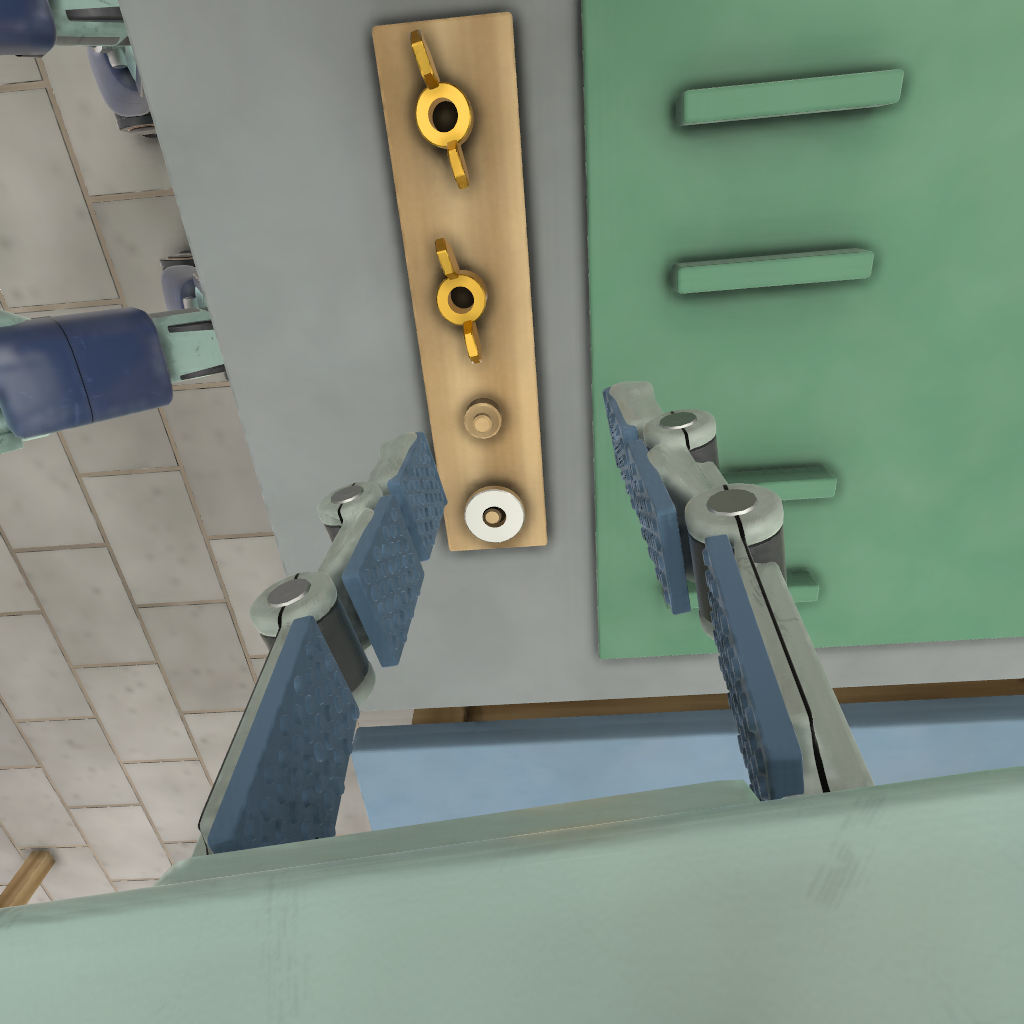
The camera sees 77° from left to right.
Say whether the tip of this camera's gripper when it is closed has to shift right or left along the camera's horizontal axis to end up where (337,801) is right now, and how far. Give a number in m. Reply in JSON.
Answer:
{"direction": "left", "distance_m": 0.031}

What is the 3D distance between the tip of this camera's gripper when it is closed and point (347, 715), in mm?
78

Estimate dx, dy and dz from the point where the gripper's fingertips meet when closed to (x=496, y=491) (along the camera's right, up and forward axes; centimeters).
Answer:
(-1.1, 0.2, 18.3)

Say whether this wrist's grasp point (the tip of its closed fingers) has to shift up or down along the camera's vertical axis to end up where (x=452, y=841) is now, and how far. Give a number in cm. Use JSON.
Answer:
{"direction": "down", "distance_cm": 3.6}

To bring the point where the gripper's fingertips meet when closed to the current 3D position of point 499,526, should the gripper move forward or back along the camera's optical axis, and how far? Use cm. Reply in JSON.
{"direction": "forward", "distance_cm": 19.3}

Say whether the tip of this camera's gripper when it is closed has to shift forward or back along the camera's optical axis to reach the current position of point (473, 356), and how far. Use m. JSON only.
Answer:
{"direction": "forward", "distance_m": 0.135}

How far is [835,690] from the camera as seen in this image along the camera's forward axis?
585mm

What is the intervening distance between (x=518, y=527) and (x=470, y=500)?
31 mm

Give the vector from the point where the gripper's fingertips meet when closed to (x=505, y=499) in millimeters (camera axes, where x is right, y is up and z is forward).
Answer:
(-6, -2, 185)

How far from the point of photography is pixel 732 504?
10.8 cm

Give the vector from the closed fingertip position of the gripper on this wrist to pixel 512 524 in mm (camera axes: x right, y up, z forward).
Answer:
(-2, -16, 192)

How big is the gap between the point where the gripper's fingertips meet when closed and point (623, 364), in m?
0.19

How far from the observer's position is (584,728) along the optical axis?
1.687 ft

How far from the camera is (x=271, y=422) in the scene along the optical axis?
0.36m

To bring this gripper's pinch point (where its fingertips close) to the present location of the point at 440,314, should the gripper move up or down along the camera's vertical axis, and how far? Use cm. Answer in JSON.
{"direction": "up", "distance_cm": 9.1}

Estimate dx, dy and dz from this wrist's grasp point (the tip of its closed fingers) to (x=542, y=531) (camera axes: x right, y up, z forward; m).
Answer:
(0.016, -0.020, 0.212)

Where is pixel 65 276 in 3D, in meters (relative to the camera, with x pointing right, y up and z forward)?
(-0.722, 0.381, 1.038)

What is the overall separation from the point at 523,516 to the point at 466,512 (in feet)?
0.10

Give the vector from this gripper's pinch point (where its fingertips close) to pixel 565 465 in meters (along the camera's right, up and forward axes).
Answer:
(0.029, 0.018, 0.203)

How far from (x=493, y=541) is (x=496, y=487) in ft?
0.11
